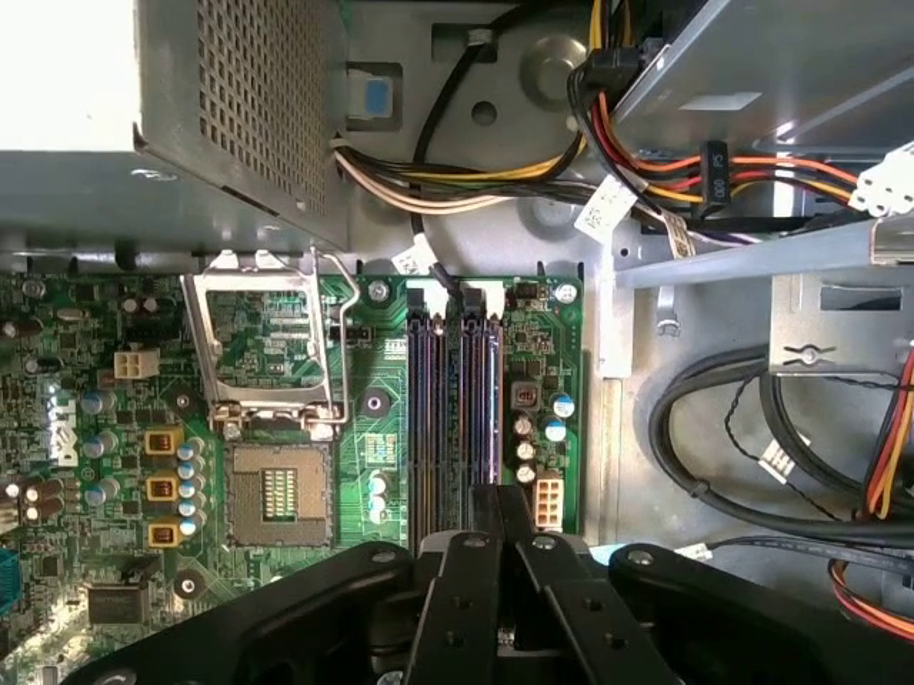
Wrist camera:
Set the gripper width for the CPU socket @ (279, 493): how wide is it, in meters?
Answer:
0.040 m.
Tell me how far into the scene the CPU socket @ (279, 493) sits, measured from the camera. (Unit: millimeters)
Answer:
222 mm.
